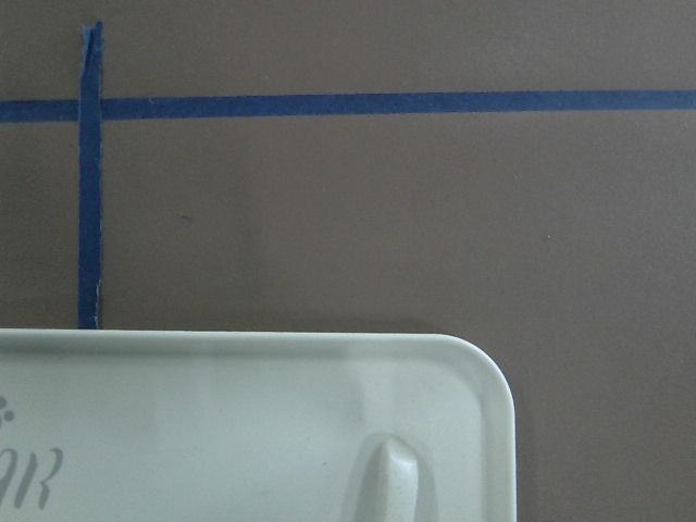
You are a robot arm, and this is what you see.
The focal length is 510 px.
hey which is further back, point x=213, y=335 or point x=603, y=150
point x=603, y=150
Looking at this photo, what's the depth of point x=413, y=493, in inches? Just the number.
8.4
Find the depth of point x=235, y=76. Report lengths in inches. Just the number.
9.0
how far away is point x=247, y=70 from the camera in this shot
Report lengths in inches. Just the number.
9.1
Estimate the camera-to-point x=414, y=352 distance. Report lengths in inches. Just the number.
8.6
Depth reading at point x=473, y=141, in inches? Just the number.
9.3
